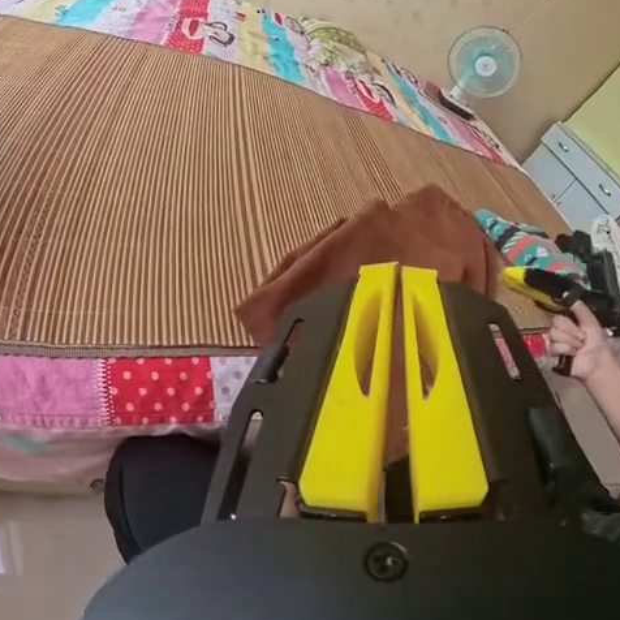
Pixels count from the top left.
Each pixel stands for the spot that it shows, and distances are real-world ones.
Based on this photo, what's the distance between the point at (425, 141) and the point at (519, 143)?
1.614 meters
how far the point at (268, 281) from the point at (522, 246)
0.667 meters
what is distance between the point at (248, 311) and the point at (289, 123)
0.559 meters
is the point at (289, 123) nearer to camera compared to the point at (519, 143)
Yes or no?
yes
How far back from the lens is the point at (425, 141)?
1.114 meters
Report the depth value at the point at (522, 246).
0.795 meters
